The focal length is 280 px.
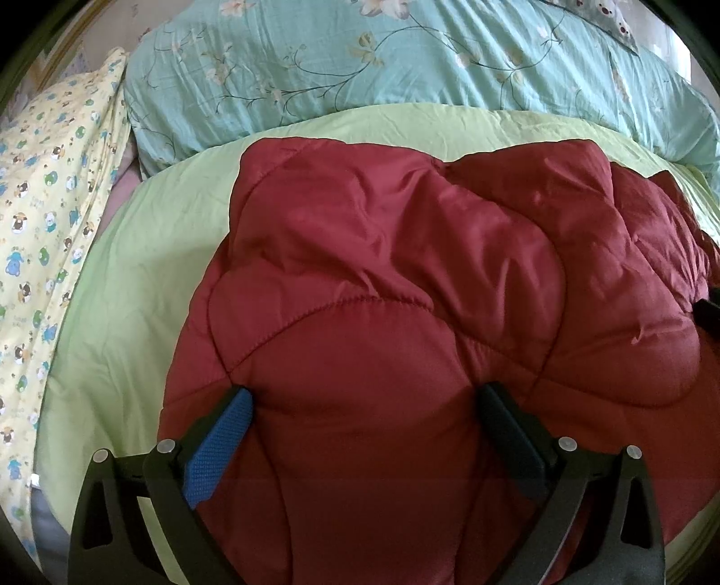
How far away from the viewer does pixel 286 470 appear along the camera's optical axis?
0.094 meters

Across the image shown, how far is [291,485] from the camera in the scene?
3.55 inches

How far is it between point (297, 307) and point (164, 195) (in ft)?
1.558

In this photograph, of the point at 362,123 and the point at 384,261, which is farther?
the point at 362,123

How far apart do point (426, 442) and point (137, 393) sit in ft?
0.848

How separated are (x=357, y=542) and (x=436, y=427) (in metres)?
0.055

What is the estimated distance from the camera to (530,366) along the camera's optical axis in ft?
0.338

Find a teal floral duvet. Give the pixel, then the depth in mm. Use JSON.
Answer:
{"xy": [405, 68], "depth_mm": 340}

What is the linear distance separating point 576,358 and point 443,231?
0.282ft

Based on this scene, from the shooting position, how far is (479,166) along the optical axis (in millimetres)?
162

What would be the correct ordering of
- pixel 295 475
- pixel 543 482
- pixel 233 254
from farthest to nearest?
pixel 233 254, pixel 295 475, pixel 543 482

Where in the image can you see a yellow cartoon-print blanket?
(45, 225)

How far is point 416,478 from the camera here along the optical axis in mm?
89

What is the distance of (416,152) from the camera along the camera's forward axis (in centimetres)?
17.3

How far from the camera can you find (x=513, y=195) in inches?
5.55

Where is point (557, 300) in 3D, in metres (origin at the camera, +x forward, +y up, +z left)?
(0.104, 0.002, -0.087)

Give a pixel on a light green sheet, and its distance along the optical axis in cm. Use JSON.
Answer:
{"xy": [149, 234], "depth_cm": 33.7}

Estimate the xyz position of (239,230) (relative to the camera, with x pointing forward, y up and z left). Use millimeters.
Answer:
(143, 42, 69)

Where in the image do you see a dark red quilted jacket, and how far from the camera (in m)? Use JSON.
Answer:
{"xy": [405, 270], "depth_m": 0.129}

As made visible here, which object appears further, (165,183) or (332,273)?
(165,183)

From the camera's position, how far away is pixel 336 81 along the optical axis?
0.363m
